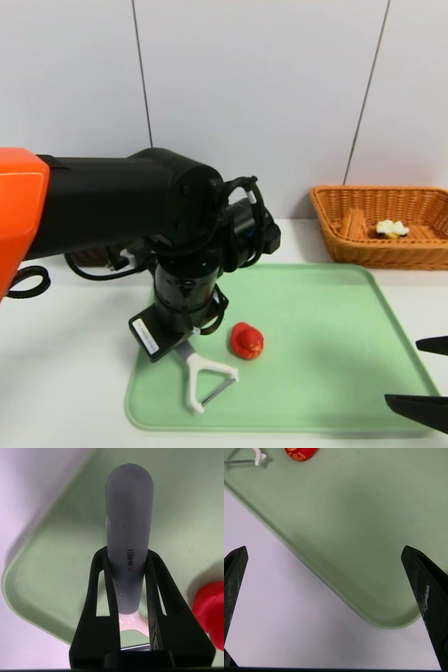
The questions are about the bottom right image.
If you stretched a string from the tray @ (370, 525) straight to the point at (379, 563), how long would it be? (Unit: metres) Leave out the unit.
0.044

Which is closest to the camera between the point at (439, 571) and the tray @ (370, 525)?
point at (439, 571)

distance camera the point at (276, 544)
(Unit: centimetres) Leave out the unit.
24.2

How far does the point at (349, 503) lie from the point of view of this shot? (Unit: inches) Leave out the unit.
9.5

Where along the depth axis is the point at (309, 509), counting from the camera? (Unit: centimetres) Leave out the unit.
24.4

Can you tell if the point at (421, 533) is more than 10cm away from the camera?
Yes

